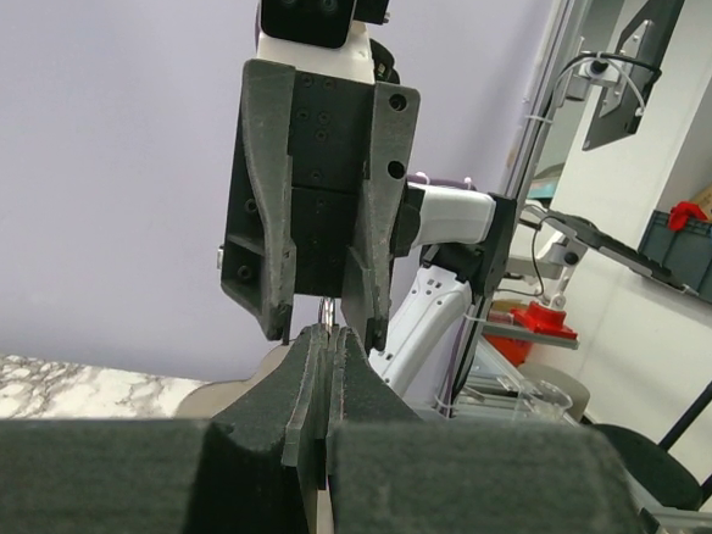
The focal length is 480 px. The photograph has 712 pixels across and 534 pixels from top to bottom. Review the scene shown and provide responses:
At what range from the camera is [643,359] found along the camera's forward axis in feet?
8.054

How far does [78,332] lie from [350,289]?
2.257 feet

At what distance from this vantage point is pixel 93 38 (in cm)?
62.7

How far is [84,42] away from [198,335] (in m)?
0.442

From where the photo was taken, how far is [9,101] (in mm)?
629

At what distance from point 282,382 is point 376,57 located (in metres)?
0.236

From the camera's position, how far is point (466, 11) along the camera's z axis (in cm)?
69.8

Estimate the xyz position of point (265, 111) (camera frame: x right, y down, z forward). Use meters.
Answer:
(-0.037, -0.063, 0.195)

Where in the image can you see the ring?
(326, 306)

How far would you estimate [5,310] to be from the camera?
2.292 feet

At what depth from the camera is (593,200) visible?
294.5cm

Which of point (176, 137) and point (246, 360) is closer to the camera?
point (176, 137)

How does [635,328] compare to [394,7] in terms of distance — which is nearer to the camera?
[394,7]

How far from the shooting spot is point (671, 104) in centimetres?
255.0

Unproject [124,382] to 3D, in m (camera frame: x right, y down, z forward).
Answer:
(-0.342, 0.171, 0.697)

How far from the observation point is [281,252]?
164mm

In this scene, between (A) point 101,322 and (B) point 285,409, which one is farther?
(A) point 101,322

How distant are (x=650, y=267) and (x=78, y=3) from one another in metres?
0.849
